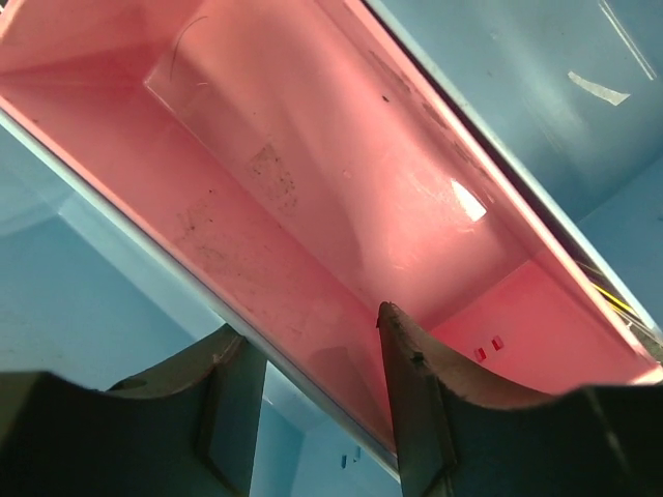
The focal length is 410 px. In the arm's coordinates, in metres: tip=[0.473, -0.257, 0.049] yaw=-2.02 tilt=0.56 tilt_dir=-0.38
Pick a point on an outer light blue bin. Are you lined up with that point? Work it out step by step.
Outer light blue bin: at (555, 78)
Where the gripper would land: (327, 304)
Error right in the image ~ 0.082 m
Error up in the image ~ 0.081 m
Image right, in the arm's axes = (cos(yaw), sin(yaw)) = (cos(-2.02), sin(-2.02)) = (-0.434, -0.901)
Image up, in the arm's axes = (-sin(yaw), cos(yaw)) = (0.901, -0.434)
Move = error right * image right + error up * image up = 0.082 * (-0.434, -0.901) + 0.081 * (0.901, -0.434) = (0.037, -0.109) m
Goal = tip + move = (0.473, -0.257) + (0.037, -0.109) = (0.510, -0.366) m
Distance to move = sqrt(0.037**2 + (-0.109)**2) = 0.115 m
Lined up (within 0.02 m)? 0.115 >= 0.02, so no
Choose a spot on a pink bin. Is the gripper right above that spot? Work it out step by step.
Pink bin: at (267, 135)
Where the gripper would land: (327, 304)
Error right in the image ~ -0.026 m
Error up in the image ~ 0.059 m
Image right, in the arm's axes = (cos(yaw), sin(yaw)) = (cos(-2.02), sin(-2.02)) = (-0.434, -0.901)
Image up, in the arm's axes = (-sin(yaw), cos(yaw)) = (0.901, -0.434)
Move = error right * image right + error up * image up = -0.026 * (-0.434, -0.901) + 0.059 * (0.901, -0.434) = (0.064, -0.002) m
Goal = tip + move = (0.473, -0.257) + (0.064, -0.002) = (0.537, -0.259) m
Distance to move = sqrt(0.064**2 + (-0.002)**2) = 0.064 m
Lined up (within 0.02 m)? 0.064 >= 0.02, so no
